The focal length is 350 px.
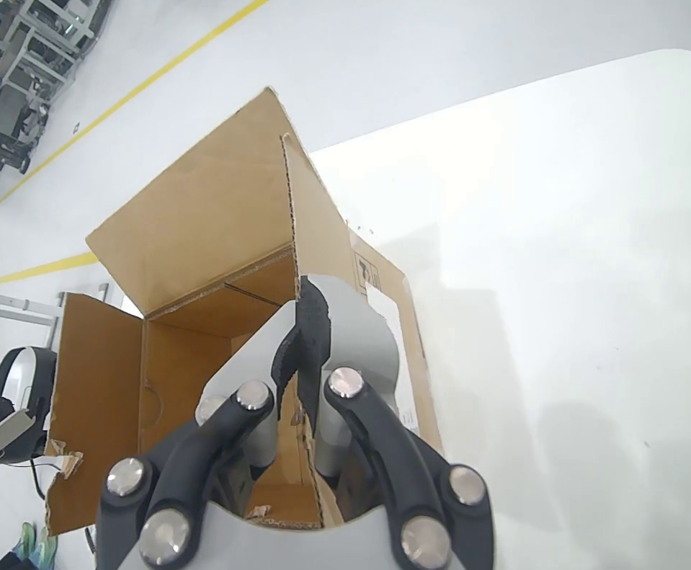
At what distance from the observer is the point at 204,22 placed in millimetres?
2218

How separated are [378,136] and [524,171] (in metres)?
0.206

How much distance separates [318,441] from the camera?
9.1 cm

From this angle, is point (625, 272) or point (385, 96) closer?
point (625, 272)

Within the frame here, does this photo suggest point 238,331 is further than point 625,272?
Yes

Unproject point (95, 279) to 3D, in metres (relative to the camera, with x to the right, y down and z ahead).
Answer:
(-1.627, -0.041, 2.052)

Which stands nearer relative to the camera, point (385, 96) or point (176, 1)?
point (385, 96)

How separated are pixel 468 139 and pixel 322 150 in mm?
224

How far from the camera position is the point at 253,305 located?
0.430 meters

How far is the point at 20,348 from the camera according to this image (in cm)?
176.8

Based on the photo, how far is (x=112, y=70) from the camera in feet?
9.334

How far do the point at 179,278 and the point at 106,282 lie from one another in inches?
81.60

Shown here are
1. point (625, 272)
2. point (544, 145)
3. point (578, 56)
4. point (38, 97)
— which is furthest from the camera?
point (38, 97)

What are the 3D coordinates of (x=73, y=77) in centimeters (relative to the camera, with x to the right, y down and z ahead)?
(-294.5, -228.0, 339.2)

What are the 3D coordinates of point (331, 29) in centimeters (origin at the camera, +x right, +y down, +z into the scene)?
(-6.9, -116.8, 159.0)

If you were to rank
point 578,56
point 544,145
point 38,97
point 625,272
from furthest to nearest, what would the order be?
point 38,97 > point 578,56 > point 544,145 > point 625,272

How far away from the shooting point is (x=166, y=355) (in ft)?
1.378

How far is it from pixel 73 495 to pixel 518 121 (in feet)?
1.956

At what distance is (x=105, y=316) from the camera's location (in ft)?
1.165

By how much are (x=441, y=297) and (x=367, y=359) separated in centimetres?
31.8

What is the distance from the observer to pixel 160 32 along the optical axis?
99.67 inches

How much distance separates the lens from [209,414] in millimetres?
78

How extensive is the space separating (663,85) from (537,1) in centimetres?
113.0
